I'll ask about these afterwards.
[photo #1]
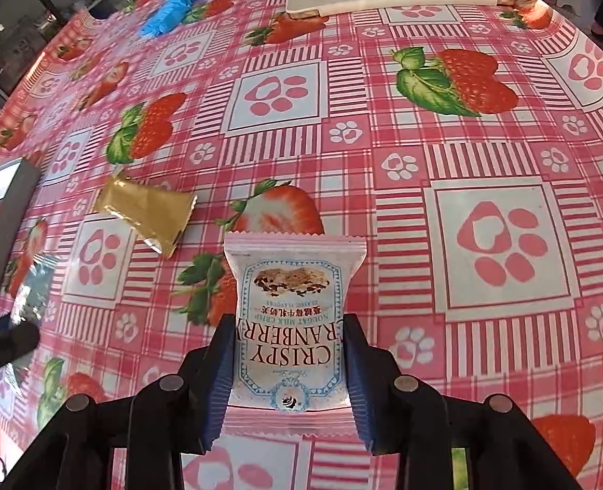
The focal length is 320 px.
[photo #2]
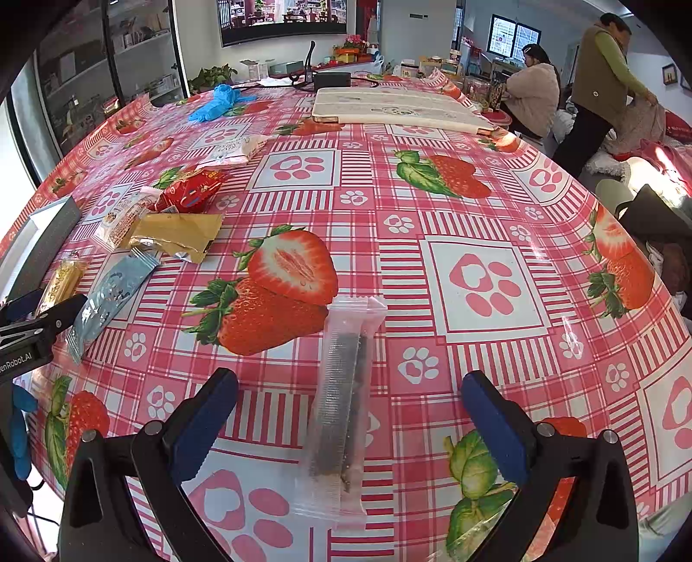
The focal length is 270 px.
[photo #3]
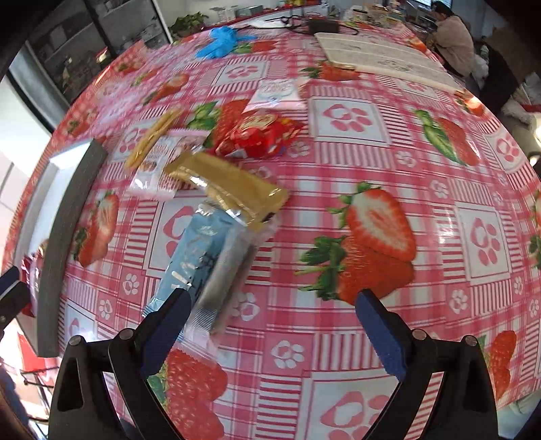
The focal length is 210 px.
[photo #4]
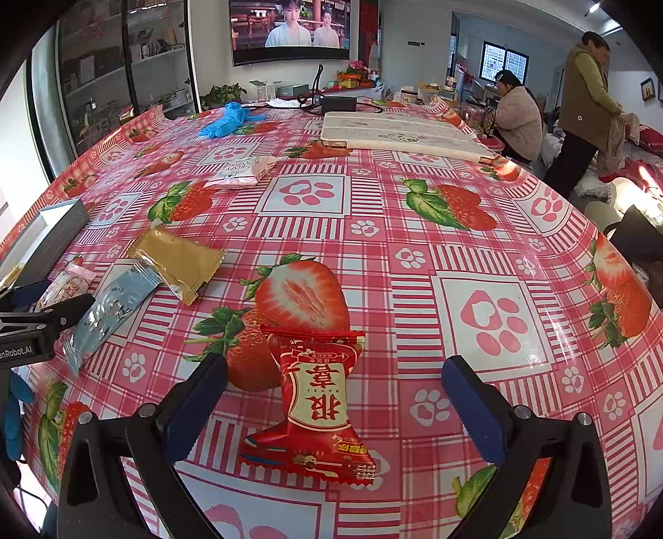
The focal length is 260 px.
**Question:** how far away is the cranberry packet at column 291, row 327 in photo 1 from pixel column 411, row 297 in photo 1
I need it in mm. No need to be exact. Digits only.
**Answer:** 59

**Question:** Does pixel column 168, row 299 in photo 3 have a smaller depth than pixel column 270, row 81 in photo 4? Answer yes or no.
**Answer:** Yes.

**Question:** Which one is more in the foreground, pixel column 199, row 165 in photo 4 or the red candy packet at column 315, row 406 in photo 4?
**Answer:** red candy packet at column 315, row 406 in photo 4

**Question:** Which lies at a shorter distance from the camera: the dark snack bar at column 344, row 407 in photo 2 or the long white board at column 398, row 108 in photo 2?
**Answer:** dark snack bar

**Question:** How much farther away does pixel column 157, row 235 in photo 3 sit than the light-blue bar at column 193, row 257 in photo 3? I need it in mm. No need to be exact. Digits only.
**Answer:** 24

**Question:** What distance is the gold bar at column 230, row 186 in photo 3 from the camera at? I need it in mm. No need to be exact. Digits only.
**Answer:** 137

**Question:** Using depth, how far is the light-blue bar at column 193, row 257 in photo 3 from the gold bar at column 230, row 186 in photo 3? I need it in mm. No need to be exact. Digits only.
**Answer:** 53

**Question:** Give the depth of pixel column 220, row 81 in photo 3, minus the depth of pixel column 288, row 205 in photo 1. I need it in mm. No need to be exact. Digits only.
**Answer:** 53

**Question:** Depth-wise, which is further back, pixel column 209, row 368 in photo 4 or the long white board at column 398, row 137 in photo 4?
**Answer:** long white board at column 398, row 137 in photo 4

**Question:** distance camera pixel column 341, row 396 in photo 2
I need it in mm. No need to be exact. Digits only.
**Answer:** 107

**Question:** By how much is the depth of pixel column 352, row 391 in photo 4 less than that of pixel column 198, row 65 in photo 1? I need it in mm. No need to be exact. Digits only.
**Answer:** 159

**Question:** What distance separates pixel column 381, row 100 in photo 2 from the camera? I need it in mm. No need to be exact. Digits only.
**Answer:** 316

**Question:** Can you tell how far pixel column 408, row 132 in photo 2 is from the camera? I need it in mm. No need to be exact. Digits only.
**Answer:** 266

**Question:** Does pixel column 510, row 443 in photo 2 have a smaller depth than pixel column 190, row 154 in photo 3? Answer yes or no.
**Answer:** Yes.

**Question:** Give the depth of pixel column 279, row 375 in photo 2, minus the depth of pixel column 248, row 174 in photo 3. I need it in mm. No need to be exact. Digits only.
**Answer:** -25

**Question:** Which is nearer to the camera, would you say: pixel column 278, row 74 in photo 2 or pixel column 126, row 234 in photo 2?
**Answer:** pixel column 126, row 234 in photo 2

